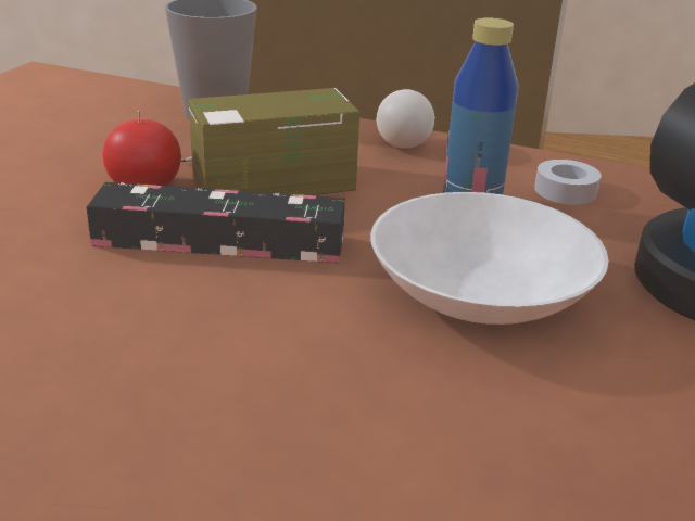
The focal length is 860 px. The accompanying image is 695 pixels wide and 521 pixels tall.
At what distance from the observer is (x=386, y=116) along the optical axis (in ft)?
2.675

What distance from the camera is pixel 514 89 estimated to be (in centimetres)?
67.3

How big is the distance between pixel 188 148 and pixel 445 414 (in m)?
0.437

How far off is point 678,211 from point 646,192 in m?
0.115

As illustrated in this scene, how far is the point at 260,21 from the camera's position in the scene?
2.176 m

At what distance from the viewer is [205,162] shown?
2.280ft

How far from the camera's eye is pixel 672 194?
2.041 ft

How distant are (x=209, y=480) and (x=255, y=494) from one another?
27 mm

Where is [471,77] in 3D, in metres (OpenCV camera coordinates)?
(0.097, -0.143, 0.668)

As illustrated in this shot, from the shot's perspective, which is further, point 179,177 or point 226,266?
point 179,177

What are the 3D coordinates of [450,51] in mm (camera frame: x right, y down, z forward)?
(244, -496, 2032)

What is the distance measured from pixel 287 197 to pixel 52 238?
18.4cm

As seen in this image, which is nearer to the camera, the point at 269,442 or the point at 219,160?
the point at 269,442

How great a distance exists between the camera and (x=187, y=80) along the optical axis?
0.858 meters

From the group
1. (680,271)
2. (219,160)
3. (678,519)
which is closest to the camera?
(678,519)

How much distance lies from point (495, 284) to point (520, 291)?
0.018m

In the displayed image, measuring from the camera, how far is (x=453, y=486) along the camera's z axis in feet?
1.465

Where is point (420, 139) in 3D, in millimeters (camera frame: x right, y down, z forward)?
(71, -117, 823)

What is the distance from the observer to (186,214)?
2.071ft

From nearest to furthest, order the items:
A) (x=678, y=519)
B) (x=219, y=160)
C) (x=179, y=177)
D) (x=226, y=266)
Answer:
(x=678, y=519)
(x=226, y=266)
(x=219, y=160)
(x=179, y=177)

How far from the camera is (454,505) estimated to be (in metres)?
0.435

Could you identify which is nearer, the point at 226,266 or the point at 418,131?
the point at 226,266

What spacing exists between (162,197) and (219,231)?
5.6cm
